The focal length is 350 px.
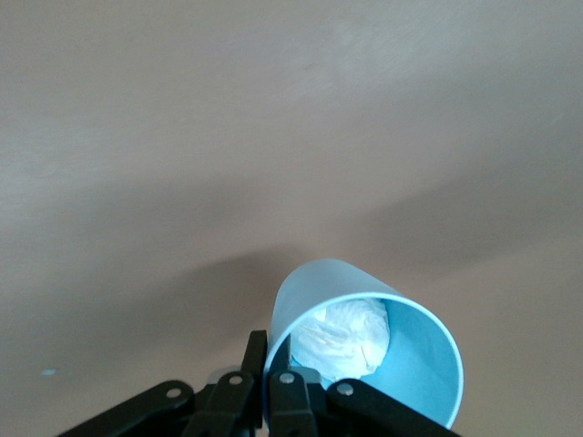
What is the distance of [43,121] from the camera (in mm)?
245

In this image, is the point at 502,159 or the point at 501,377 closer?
the point at 502,159

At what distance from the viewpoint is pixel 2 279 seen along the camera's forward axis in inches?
10.58

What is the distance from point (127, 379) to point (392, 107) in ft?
1.027

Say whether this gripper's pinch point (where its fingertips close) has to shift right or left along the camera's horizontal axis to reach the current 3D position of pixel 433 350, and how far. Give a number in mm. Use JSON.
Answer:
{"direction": "right", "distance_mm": 74}

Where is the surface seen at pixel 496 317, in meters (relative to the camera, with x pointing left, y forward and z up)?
(-0.188, 0.324, -0.090)

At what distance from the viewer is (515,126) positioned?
0.279 metres

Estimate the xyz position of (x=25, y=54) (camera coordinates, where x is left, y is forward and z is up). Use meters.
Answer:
(0.180, 0.234, 0.111)

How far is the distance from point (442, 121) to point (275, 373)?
23.4 centimetres

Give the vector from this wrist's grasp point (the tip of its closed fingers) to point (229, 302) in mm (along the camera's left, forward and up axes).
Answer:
(43, 130, -9)

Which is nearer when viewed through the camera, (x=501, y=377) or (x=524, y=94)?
(x=524, y=94)

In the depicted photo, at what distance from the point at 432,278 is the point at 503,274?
67 mm

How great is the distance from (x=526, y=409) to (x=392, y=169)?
0.959 feet

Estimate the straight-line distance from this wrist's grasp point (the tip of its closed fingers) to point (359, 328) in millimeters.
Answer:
53

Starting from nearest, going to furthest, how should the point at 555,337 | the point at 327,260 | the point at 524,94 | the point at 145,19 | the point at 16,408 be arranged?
the point at 327,260 → the point at 145,19 → the point at 524,94 → the point at 16,408 → the point at 555,337

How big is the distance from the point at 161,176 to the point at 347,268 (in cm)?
15.5

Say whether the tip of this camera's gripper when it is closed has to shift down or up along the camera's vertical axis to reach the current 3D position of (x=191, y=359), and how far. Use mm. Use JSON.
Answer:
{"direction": "down", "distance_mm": 61}

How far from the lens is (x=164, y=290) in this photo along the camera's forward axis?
0.285 meters

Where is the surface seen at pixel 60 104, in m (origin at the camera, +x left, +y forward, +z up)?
(0.163, 0.244, 0.081)

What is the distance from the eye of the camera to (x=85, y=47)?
0.777ft

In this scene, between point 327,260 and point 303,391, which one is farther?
point 327,260

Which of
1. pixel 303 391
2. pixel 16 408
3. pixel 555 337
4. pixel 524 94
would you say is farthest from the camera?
pixel 555 337

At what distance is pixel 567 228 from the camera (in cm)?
30.8

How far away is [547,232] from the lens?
0.307 m

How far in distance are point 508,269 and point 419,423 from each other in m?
0.271

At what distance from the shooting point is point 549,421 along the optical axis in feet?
1.189

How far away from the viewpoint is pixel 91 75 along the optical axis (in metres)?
0.241
